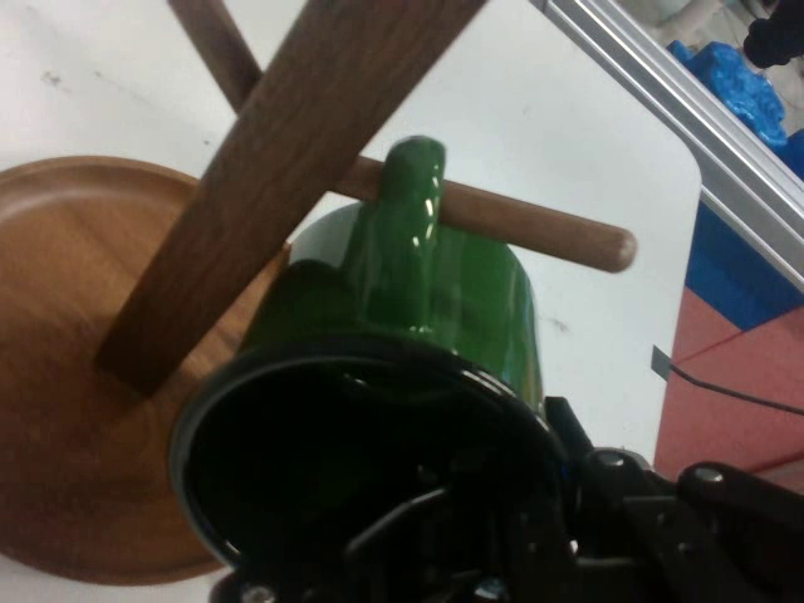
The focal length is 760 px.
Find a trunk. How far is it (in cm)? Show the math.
Position in the image: (290, 163)
Edge pixels: (230, 131), (317, 202)
Size in pixels = √((317 - 230)² + (202 - 131)²) = 112 px
Actual size ≈ 2.2 cm
Depth = focal length × actual size / size in pixels = 760 × 2.2 / 112 = 14.9 cm
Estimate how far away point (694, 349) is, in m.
0.984
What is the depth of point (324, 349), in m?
0.135
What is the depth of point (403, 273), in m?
0.140
